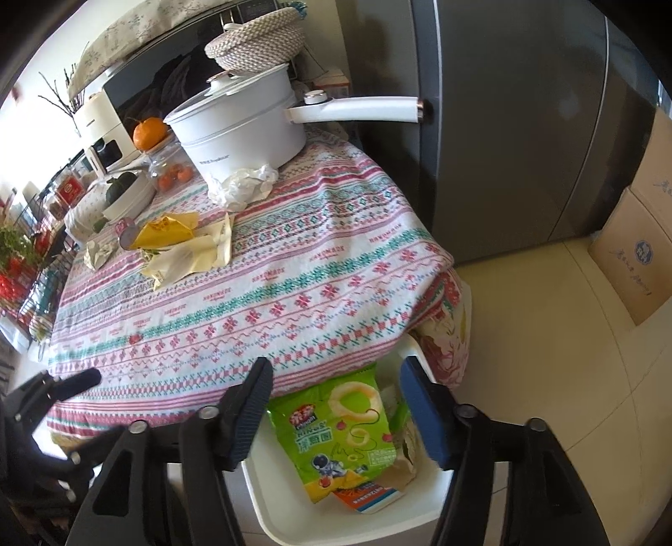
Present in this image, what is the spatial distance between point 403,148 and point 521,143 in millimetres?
233

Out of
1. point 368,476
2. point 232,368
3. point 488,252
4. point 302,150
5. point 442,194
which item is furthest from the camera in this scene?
point 488,252

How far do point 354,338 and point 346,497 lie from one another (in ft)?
0.77

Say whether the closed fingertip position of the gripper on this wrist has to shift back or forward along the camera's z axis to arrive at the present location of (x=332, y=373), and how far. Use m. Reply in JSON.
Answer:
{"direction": "forward", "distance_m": 0.097}

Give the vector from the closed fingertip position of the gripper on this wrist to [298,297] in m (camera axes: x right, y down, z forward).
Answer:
(-0.041, -0.034, 0.130)

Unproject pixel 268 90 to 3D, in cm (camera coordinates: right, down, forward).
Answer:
(-10.0, -29.7, 27.8)

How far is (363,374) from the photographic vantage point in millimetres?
282

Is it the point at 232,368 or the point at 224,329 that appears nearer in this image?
the point at 232,368

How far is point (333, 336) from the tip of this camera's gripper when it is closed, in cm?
9.4

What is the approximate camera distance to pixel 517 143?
11.45 inches

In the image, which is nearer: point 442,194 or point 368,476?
point 368,476

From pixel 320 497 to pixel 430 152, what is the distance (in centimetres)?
52.0

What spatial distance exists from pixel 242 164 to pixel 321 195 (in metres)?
0.15

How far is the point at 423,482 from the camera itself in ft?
0.86

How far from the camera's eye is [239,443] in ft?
0.23

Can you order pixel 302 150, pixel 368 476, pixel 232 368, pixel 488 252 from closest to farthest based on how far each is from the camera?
pixel 232 368 → pixel 368 476 → pixel 302 150 → pixel 488 252

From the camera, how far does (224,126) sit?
28.6 cm

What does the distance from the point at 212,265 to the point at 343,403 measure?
0.24 metres

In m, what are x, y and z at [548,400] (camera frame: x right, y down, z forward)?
(0.462, 0.230, 0.392)

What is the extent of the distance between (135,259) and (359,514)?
542 mm

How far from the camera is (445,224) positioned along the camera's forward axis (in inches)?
17.34

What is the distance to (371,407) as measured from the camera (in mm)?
285

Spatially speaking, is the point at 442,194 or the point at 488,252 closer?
the point at 442,194

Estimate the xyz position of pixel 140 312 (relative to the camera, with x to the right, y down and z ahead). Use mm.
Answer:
(-290, 25, 300)

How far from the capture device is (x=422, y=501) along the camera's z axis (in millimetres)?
207

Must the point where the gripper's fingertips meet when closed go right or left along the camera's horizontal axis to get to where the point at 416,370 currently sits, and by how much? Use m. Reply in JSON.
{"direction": "right", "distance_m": 0.032}

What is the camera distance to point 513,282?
1.796ft
